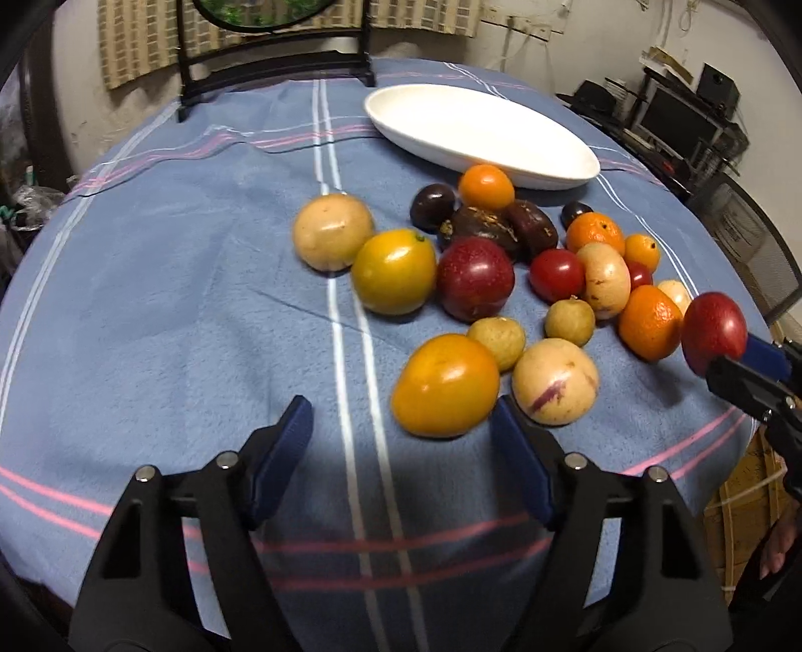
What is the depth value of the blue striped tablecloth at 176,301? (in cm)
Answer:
13.8 cm
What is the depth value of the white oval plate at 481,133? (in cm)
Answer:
29.7 cm
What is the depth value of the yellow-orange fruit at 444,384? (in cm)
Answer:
10.0 cm
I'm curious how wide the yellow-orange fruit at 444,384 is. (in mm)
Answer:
35 mm
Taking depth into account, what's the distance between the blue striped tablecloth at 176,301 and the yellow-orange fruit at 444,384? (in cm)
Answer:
14.8 cm
